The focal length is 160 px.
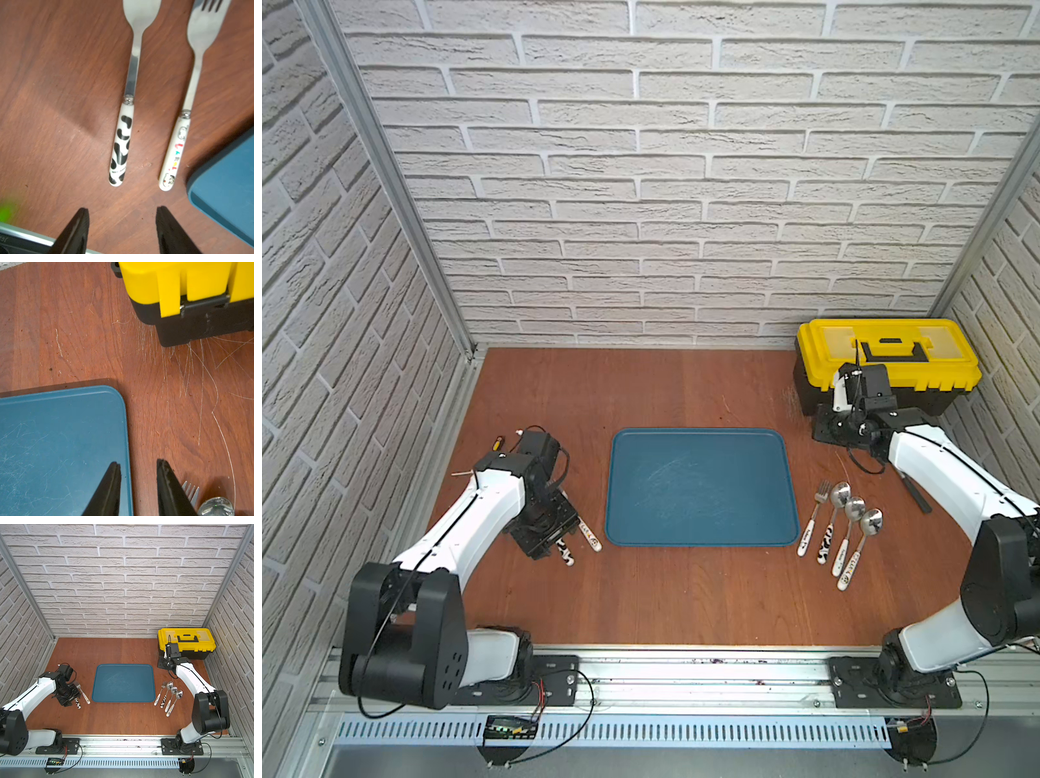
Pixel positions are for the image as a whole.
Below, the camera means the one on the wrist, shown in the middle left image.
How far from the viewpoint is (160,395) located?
225mm

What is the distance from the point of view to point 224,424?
0.20 metres

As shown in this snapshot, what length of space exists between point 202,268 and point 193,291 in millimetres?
12

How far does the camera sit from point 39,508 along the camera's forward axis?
25.2 cm

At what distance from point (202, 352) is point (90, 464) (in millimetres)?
220

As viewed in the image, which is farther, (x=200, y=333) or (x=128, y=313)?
(x=128, y=313)

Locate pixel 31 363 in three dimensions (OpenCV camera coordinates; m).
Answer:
(-0.167, -0.042, 0.297)

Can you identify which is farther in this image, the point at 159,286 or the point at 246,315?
the point at 246,315

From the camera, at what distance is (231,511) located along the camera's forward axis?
171mm

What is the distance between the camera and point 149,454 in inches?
8.64

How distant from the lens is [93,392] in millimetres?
254

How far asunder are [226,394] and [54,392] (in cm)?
25.7

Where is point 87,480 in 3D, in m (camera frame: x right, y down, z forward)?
(-0.055, 0.121, 0.238)

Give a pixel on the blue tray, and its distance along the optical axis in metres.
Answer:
(20, 438), 0.277 metres

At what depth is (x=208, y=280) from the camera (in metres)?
0.08

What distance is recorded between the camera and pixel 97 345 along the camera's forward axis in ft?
0.87

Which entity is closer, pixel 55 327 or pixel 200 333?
pixel 200 333

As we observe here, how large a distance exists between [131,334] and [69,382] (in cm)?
12.5
